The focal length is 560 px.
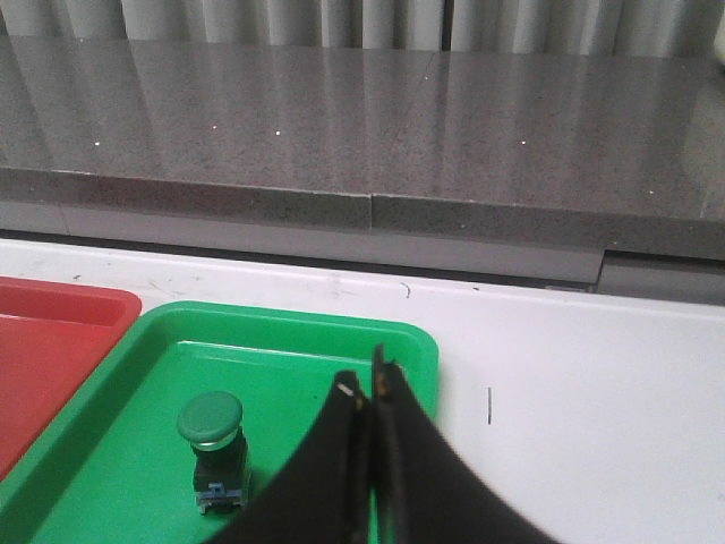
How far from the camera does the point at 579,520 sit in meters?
0.36

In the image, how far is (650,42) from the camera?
1.02 meters

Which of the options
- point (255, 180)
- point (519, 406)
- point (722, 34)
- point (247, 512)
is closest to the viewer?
point (247, 512)

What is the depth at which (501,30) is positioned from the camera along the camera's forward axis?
1.06 m

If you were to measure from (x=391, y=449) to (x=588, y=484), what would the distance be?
0.35 metres

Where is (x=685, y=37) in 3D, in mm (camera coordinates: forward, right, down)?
(1004, 584, -394)

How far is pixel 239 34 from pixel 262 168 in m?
0.68

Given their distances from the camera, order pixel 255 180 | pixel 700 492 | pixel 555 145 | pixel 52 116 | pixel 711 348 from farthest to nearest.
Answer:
1. pixel 52 116
2. pixel 555 145
3. pixel 255 180
4. pixel 711 348
5. pixel 700 492

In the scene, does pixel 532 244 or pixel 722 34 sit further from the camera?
pixel 722 34

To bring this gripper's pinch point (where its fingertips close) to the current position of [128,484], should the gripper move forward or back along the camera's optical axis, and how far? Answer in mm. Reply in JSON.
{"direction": "forward", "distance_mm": 260}

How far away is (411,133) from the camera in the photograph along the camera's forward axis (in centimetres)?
68.9

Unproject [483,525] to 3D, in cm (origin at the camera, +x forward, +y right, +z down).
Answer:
(6.3, 1.4, 3.0)

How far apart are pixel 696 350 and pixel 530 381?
0.508 ft

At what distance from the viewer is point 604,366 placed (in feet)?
1.55

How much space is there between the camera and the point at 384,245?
1.902 ft

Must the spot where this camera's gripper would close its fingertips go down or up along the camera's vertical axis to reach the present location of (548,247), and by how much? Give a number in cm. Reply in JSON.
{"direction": "up", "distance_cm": 4.3}

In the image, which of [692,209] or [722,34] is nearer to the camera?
[692,209]

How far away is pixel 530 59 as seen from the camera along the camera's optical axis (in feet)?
3.27

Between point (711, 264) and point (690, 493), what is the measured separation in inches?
9.45

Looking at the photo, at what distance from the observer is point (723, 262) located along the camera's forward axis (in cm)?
52.0

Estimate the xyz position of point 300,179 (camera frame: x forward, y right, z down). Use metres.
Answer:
(0.574, -0.060, -0.082)

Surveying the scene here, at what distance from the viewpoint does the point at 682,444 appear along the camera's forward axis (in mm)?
404

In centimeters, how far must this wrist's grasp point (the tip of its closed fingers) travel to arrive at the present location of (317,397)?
33.9

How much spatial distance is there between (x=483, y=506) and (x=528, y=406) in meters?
0.40

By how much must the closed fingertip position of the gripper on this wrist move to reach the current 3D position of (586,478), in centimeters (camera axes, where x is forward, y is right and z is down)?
(26.5, 15.1, 11.7)

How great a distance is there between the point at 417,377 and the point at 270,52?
0.82 m

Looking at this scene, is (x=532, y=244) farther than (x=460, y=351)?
Yes
